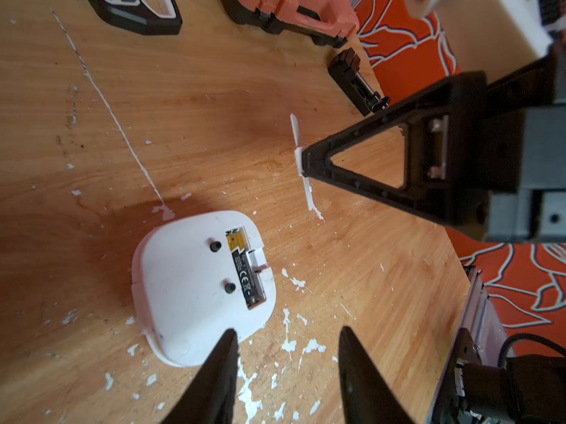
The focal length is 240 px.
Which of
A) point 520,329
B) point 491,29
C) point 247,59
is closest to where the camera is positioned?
point 491,29

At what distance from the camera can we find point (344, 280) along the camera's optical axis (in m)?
0.30

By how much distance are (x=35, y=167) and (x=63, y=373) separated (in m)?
0.12

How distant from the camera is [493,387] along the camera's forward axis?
334mm

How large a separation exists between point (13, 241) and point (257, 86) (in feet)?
0.86

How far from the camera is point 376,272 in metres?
0.34

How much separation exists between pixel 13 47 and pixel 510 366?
623 millimetres

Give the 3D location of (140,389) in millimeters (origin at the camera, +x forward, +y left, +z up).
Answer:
(158, 91, -106)

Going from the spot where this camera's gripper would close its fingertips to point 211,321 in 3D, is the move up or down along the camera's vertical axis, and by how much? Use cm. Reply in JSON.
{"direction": "down", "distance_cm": 1.9}

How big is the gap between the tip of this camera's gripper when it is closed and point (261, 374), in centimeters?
13.7

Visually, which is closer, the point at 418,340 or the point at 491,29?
the point at 491,29

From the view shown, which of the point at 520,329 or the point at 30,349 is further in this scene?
the point at 520,329

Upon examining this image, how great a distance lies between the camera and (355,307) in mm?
295

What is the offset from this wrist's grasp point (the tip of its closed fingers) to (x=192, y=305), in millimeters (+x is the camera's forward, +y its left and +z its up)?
(57, 59, -7)

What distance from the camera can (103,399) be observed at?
5.78 inches

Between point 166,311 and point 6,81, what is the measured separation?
178 millimetres

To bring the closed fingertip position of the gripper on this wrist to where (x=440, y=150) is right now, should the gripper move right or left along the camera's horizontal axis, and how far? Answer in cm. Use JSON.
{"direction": "right", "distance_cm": 8.7}

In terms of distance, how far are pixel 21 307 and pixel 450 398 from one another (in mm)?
486

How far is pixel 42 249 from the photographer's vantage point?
0.487 ft

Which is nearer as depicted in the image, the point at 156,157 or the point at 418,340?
the point at 156,157

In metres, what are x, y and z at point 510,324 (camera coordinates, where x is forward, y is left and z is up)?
(0.582, -0.565, -0.260)

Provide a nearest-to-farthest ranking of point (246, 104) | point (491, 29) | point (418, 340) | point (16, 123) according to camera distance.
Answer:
point (491, 29) → point (16, 123) → point (246, 104) → point (418, 340)

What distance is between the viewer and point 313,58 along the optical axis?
407 mm

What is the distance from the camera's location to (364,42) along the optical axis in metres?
0.63

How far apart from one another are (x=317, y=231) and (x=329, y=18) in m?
0.34

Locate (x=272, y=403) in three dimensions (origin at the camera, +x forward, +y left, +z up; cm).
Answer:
(20.4, 0.9, -15.0)

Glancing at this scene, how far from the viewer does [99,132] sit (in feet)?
0.60
